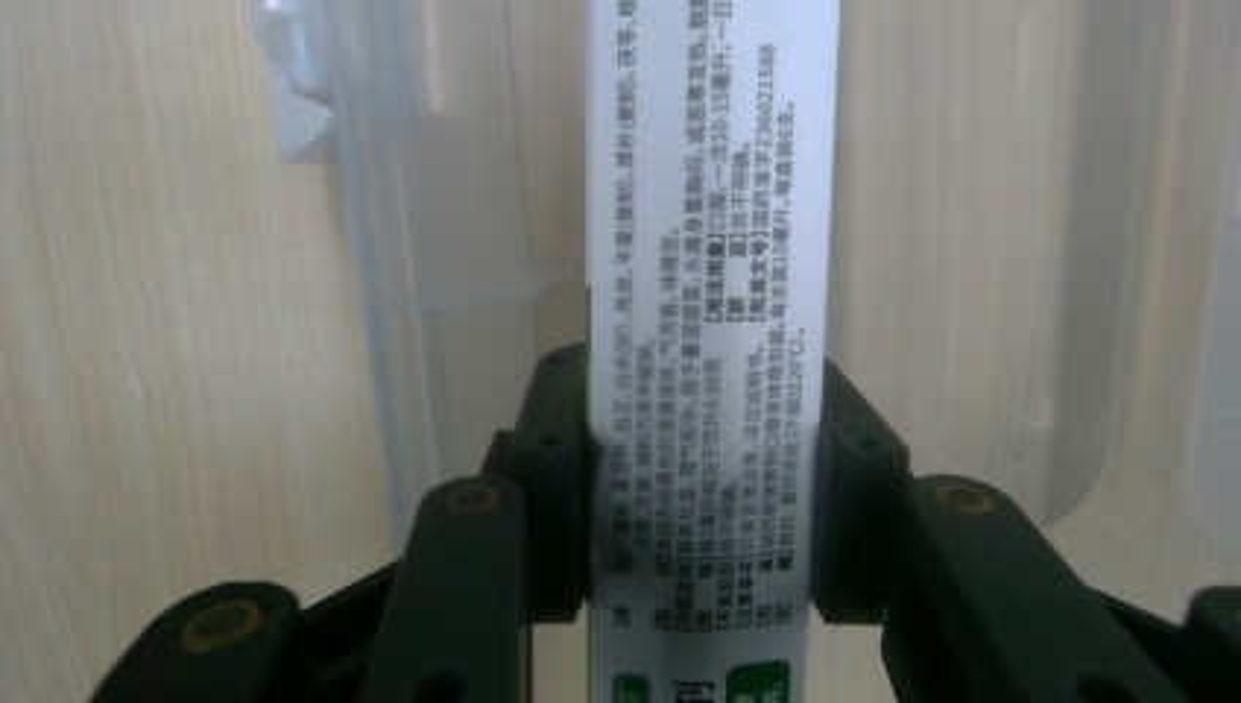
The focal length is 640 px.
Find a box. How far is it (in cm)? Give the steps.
Location: (709, 291)
Opposite edges: (587, 350), (824, 352)
Apparent span = √((824 - 587)² + (352 - 350)²) = 237 px
True span ≈ 3.0 cm
Depth = focal length · true span / apparent span = 640 · 3.0 / 237 = 8.1 cm
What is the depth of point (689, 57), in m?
0.072
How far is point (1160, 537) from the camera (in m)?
0.213
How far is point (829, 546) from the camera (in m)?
0.079
